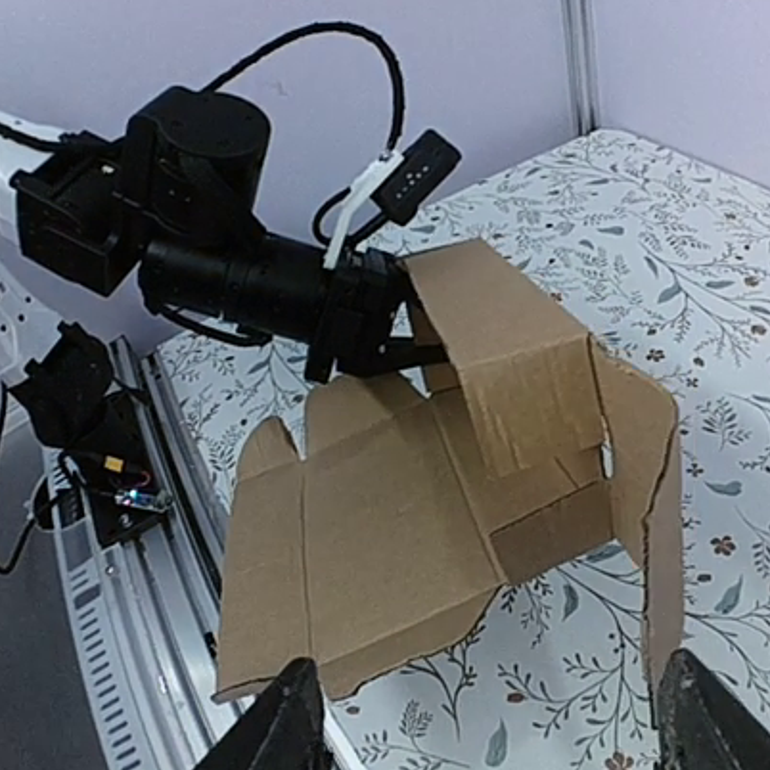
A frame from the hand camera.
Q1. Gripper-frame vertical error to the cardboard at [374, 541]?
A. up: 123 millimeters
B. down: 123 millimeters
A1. B

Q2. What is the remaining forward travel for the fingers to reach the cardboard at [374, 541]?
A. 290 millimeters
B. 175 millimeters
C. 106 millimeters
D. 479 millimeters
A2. B

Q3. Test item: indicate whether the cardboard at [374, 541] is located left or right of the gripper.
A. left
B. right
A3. A

